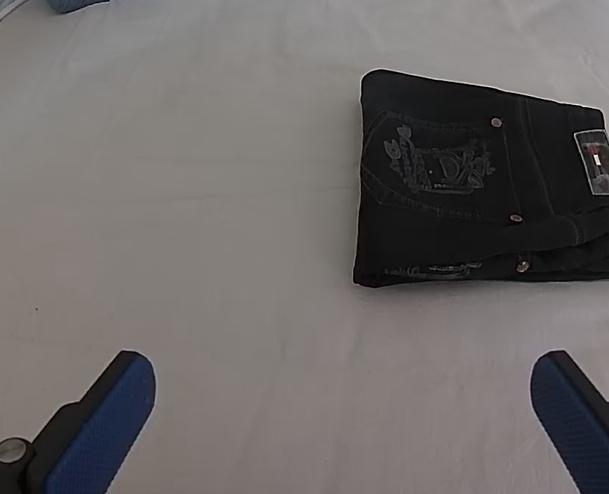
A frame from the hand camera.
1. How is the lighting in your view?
Rather dim and soft
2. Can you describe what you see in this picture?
A folded pair of black jeans with a decorated back pocket lies on a pale sheet, with the blue and black tips of my gripper at the lower corners and a bit of something blue at the top left.
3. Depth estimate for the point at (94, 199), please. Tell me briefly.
I'd say 0.448 m.
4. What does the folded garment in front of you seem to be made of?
It seems to be made of dark denim.
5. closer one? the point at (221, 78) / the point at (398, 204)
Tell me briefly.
The point at (398, 204).
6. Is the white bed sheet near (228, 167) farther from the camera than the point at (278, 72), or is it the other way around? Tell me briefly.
I'd go with the point at (278, 72).
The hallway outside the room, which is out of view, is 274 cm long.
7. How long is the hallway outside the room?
274 cm
